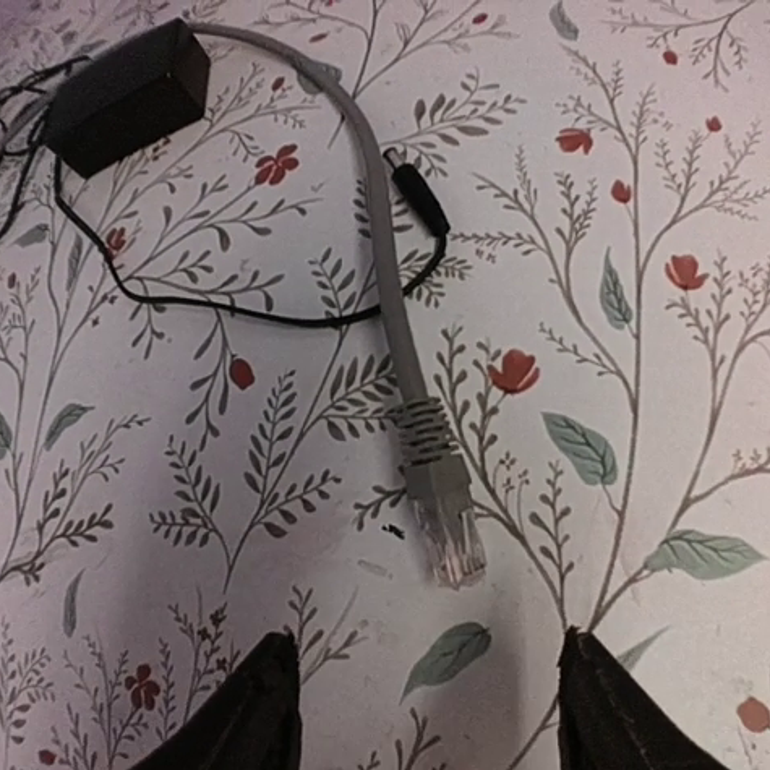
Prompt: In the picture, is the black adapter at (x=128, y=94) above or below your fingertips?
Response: In the picture, the black adapter at (x=128, y=94) is above the fingertips.

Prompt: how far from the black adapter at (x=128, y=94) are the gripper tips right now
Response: Around 0.23 m to the black adapter at (x=128, y=94).

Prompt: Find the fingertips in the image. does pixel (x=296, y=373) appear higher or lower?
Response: Pixel (x=296, y=373) is higher in the image.

